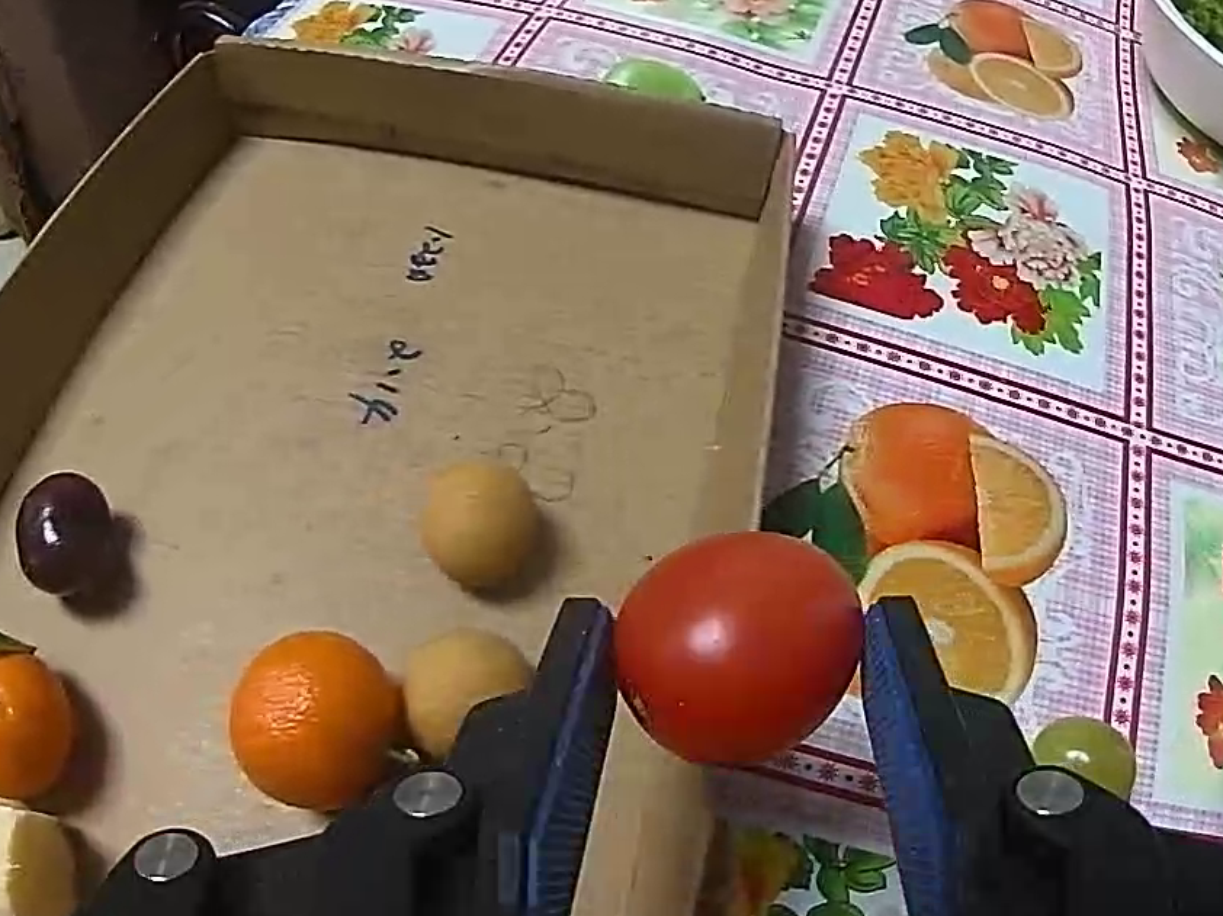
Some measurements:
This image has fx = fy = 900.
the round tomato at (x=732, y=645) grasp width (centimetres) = 3
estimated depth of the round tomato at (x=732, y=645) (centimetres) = 11
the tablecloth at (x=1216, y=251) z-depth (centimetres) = 30
